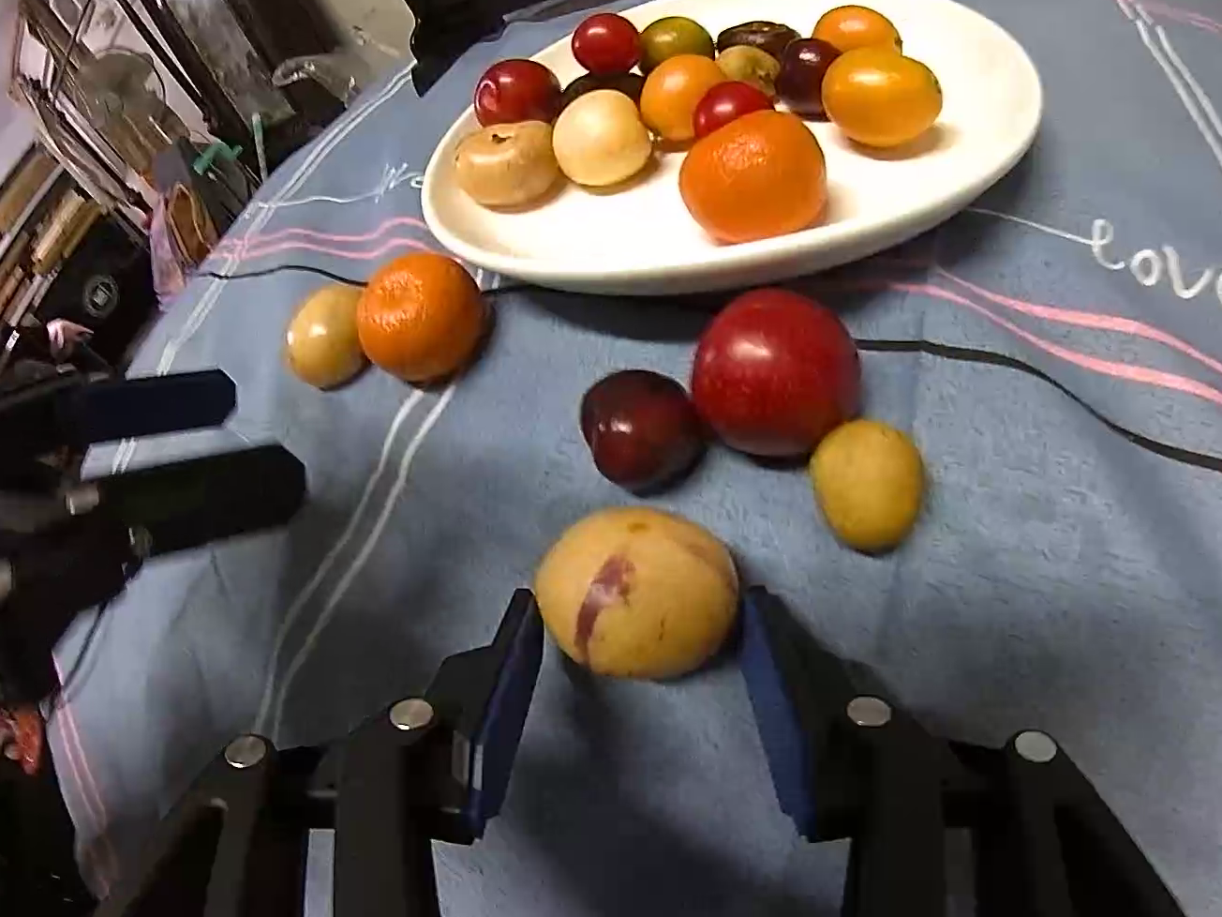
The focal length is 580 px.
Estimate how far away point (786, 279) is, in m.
0.158
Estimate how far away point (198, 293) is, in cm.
35.1
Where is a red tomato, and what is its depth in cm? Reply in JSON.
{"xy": [603, 41], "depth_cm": 19.9}
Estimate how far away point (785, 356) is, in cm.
11.7
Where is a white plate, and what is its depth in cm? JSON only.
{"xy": [630, 241], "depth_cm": 18.7}
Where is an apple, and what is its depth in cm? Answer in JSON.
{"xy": [776, 376], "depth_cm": 11.7}
